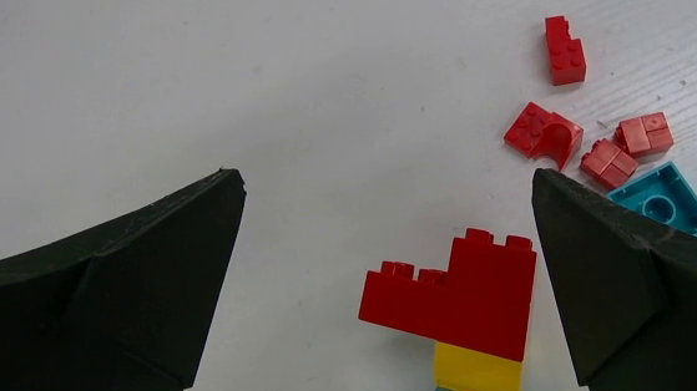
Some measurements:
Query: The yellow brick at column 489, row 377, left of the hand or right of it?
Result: Right.
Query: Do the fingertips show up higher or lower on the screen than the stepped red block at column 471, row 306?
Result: In the picture, the fingertips appear higher than the stepped red block at column 471, row 306.
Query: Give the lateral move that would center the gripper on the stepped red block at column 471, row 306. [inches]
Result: Maybe 1.2 inches to the right.
